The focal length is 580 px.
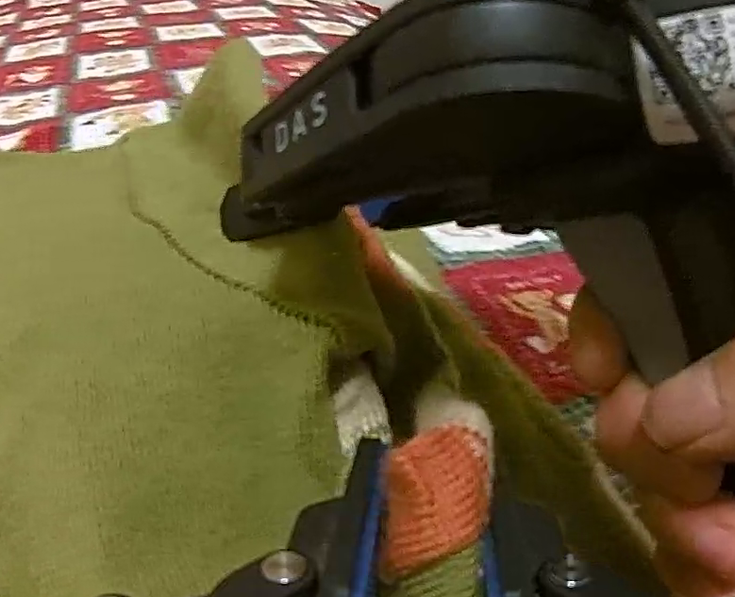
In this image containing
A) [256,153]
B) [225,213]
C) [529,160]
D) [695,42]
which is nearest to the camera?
[695,42]

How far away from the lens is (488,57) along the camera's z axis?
72 millimetres

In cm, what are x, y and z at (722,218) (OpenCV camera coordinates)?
(6.1, -1.5, 8.7)

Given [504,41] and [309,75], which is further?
[309,75]

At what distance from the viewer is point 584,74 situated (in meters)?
0.071

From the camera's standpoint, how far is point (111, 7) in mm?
755

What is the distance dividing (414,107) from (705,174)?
4.8 centimetres

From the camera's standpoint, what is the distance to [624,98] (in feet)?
0.237

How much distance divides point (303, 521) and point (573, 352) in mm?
64

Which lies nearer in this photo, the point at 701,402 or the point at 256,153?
the point at 701,402

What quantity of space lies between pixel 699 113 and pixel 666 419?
51 mm

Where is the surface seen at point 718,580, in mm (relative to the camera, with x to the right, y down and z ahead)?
(66, 54, 87)

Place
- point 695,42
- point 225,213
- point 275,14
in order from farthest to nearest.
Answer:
point 275,14 → point 225,213 → point 695,42

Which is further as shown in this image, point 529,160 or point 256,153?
point 256,153

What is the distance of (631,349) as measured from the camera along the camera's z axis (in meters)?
0.105

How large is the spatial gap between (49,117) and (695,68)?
1.583 ft

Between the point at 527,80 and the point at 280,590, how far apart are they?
77mm

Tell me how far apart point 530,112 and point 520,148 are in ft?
0.037

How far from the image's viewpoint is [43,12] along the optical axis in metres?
0.726

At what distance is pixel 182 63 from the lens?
52.9 centimetres

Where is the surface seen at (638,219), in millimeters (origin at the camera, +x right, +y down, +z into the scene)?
(51, -15, 101)

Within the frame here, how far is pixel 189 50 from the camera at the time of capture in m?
0.568

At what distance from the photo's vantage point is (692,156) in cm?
7.5
